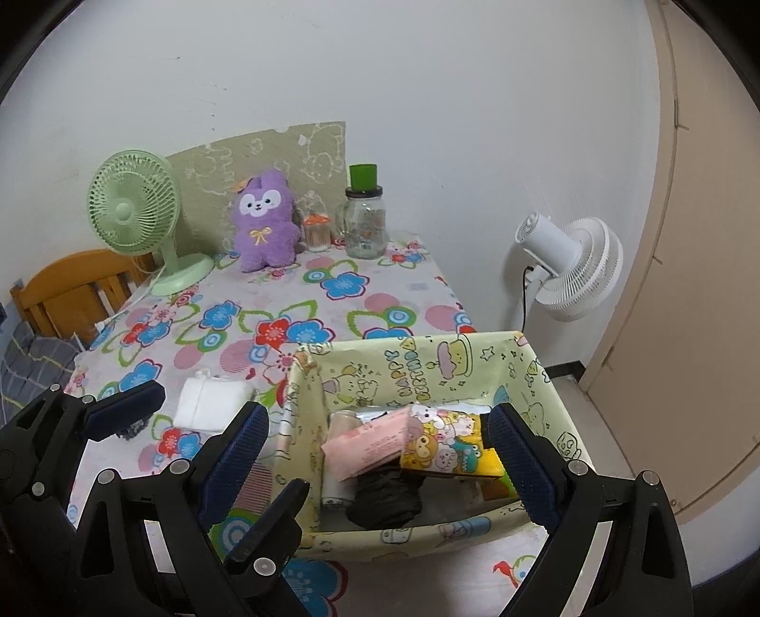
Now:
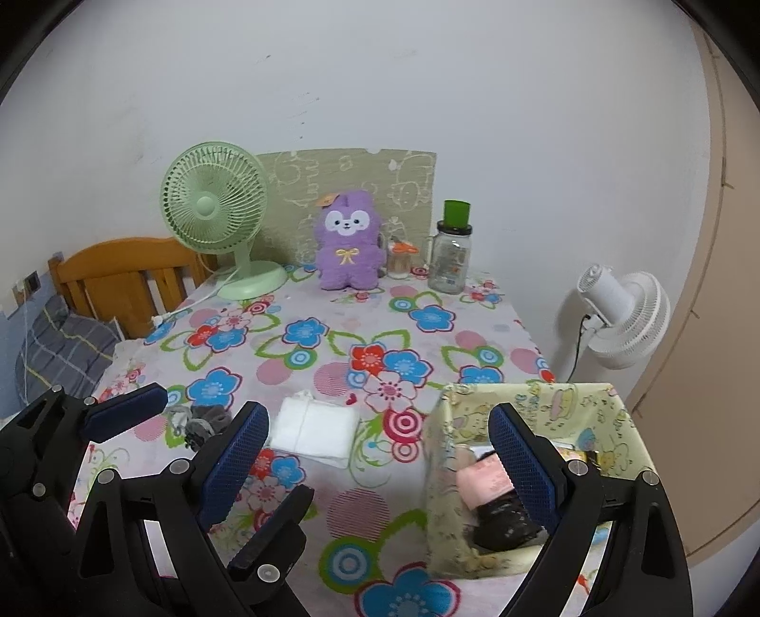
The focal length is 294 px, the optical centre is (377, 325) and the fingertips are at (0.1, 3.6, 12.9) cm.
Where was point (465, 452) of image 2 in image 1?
[348, 419]
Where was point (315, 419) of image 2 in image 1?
[208, 395]
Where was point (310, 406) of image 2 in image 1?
[205, 384]
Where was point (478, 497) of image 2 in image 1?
[347, 468]
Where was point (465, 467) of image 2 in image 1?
[339, 435]
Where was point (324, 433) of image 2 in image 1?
[215, 408]
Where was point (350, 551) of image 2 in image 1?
[238, 523]
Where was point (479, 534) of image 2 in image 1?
[353, 509]
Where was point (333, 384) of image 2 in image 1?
[237, 361]
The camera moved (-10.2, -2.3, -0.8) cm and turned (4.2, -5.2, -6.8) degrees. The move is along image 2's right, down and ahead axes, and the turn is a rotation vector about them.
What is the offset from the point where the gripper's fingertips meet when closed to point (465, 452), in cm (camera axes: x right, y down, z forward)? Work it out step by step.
Match in image 1: (348, 419)
Lens distortion: too large to triangulate
Depth by eye ≈ 26.0 cm
Right of the camera ≈ 8.6 cm
Down from the camera ≈ 12.5 cm
Offset = (right, down, depth) - fingertips = (8.6, 12.5, 26.0) - (0.1, 3.6, 12.9) = (8.5, 8.9, 13.1) cm
Is that point where the fingertips would close? no
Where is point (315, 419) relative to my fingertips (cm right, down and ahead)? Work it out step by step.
Match in image 1: (208, 395)
Lens distortion: too large to triangulate
Depth by eye ≈ 29.4 cm
Right of the camera ≈ -6.6 cm
Down from the camera ≈ 9.9 cm
Offset = (right, down, depth) - fingertips = (-6.6, 9.9, 29.4) - (0.1, 3.6, 12.9) = (-6.7, 6.3, 16.5) cm
Is that point where the fingertips would close? no
